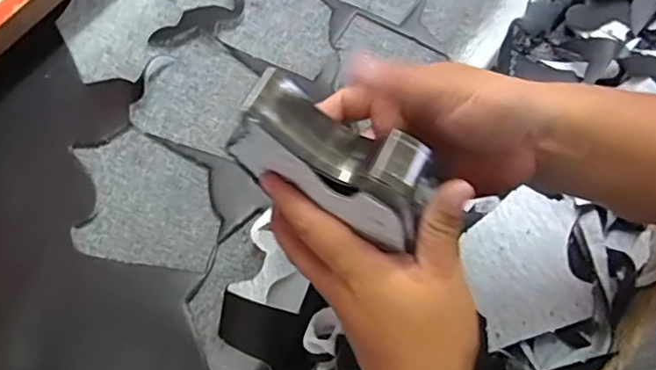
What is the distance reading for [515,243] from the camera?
0.462 meters

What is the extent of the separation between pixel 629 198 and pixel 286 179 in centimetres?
20.4

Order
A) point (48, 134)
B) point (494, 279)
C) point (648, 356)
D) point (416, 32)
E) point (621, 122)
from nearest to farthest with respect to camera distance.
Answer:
point (648, 356) < point (621, 122) < point (494, 279) < point (48, 134) < point (416, 32)

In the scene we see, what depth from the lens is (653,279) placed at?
0.437 metres

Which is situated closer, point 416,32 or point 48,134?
point 48,134

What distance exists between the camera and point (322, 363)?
0.404 meters

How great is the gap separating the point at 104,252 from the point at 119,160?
80 mm

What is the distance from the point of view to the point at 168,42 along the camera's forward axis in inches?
21.33

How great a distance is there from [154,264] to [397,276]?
222 mm

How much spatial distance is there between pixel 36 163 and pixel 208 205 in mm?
146

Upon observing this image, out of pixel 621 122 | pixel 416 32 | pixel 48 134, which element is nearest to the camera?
pixel 621 122

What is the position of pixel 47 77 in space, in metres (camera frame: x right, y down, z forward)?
(-0.243, -0.093, 0.516)

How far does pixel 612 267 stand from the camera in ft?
1.525

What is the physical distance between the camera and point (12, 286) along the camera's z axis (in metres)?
0.447

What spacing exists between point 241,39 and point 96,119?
14.7 cm

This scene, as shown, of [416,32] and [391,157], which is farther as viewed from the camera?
[416,32]

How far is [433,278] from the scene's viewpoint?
31.0 cm

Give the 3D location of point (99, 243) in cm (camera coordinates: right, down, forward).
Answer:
(-17.6, 4.5, 46.0)

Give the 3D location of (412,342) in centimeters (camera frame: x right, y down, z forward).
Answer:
(4.2, 7.9, 30.0)

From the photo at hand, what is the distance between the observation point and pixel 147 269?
452 millimetres

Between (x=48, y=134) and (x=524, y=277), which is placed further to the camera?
(x=48, y=134)

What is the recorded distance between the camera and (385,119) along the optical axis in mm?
346

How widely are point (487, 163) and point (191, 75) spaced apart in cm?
29.5
